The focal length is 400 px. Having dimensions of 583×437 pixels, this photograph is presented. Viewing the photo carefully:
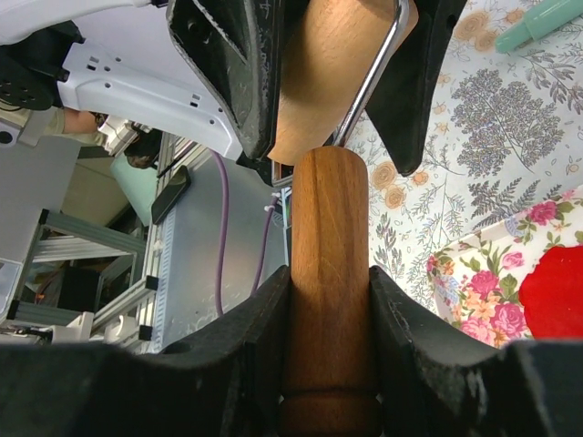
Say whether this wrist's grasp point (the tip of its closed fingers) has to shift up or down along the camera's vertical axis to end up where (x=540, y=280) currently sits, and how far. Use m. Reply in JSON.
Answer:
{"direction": "down", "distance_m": 0.034}

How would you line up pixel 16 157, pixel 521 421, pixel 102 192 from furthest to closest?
pixel 102 192 > pixel 16 157 > pixel 521 421

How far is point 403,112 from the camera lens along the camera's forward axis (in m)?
0.195

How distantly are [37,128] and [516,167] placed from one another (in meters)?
0.829

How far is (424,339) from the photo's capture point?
0.247ft

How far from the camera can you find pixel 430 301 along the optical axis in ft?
1.282

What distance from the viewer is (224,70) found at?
0.173m

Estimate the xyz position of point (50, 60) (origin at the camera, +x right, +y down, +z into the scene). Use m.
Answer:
(-0.232, -0.153, 0.407)

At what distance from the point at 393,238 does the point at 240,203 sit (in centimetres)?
35.0

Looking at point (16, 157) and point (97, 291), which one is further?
point (97, 291)

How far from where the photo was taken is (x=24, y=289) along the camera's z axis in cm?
197.8

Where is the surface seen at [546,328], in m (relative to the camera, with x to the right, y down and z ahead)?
(0.209, 0.091, 0.301)

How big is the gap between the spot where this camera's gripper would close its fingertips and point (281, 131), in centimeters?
6.3

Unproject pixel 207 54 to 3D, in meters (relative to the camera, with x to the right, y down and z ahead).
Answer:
(-0.037, -0.072, 0.179)

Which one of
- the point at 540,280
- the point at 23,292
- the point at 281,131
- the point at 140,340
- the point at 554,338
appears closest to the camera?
the point at 281,131

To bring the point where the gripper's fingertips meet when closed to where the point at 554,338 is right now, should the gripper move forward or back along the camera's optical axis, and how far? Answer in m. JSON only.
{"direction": "forward", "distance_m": 0.146}

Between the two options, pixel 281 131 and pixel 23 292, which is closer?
pixel 281 131

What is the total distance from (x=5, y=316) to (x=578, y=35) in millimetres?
2239

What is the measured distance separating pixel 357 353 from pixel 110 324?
0.953 m

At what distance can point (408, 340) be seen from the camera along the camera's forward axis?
0.075 m

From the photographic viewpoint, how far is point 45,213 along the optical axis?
7.229 ft

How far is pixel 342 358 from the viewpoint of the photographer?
0.109 m

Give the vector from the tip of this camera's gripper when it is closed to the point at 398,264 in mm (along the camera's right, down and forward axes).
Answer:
(107, 32, 289)

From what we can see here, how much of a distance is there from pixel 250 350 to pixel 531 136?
40.8cm

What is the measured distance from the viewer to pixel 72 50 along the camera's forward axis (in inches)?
16.49

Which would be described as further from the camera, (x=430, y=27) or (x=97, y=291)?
(x=97, y=291)

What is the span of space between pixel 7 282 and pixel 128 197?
74.1cm
